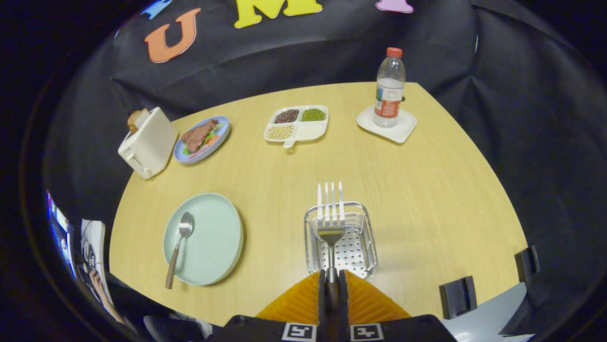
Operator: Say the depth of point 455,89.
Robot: Depth: 683 mm.
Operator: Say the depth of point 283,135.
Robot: Depth: 479 mm.
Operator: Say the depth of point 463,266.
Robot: Depth: 191 mm.
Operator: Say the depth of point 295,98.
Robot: Depth: 645 mm.
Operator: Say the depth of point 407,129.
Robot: Depth: 423 mm.
